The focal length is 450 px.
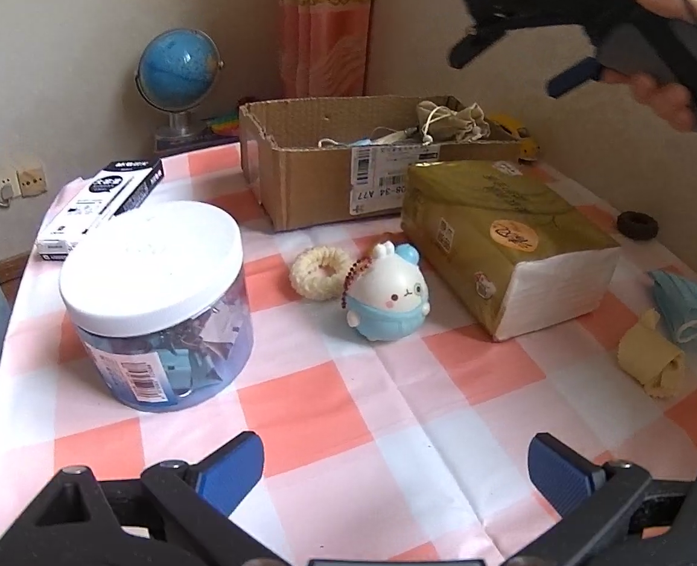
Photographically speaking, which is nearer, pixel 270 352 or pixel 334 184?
pixel 270 352

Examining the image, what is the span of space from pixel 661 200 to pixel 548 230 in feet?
0.791

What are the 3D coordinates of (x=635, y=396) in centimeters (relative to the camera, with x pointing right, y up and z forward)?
(17.2, -6.6, 22.4)

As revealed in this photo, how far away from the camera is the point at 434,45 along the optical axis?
684mm

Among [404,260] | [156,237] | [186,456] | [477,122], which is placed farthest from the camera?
[477,122]

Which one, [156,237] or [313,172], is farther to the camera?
[313,172]

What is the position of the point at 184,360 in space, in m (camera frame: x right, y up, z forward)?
(-0.079, -0.035, 0.203)

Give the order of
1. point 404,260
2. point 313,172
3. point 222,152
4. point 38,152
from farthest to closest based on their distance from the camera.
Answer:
point 38,152
point 222,152
point 313,172
point 404,260

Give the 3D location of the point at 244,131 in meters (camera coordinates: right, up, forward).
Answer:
(-0.096, 0.139, 0.386)

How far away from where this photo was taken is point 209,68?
97.6 cm

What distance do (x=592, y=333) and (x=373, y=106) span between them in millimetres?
310

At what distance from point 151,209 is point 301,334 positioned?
4.57 inches

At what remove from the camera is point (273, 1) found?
108.1cm

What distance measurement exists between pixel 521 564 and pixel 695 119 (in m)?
0.243

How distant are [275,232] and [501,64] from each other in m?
0.430

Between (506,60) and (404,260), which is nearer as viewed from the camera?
(404,260)

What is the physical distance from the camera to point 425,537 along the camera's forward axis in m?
0.164

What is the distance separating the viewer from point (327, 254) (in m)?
0.304

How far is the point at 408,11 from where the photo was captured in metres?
0.727

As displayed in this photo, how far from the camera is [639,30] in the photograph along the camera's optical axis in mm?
189

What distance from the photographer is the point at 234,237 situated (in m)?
0.219

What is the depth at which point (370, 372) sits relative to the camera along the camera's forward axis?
0.240 metres

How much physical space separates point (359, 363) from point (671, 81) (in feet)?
0.793
